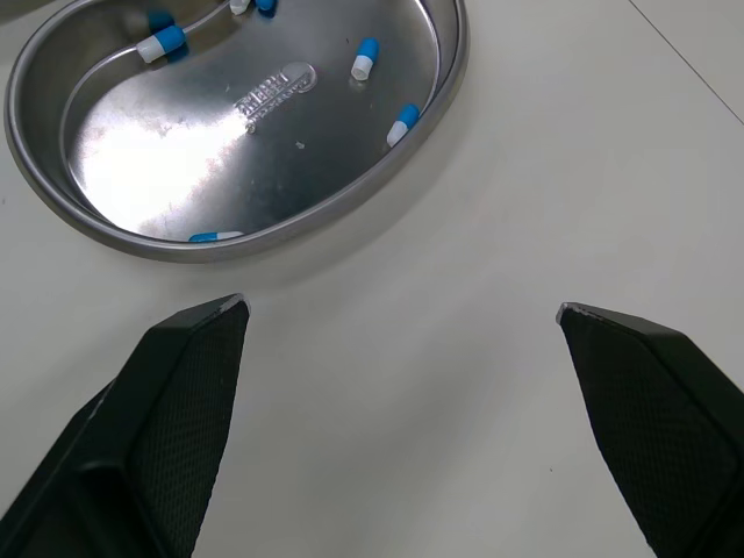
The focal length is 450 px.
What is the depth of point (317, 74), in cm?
19.0
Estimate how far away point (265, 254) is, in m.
0.167
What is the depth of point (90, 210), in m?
0.144
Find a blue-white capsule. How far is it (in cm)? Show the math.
Pixel: (407, 121)
Endpoints: (387, 140), (417, 107)
Size in pixels = √((417 - 387)² + (140 - 107)²) = 45 px
Actual size ≈ 1.9 cm
Distance from the camera = focal length × actual size / size in pixels = 450 × 1.9 / 45 = 19.0 cm
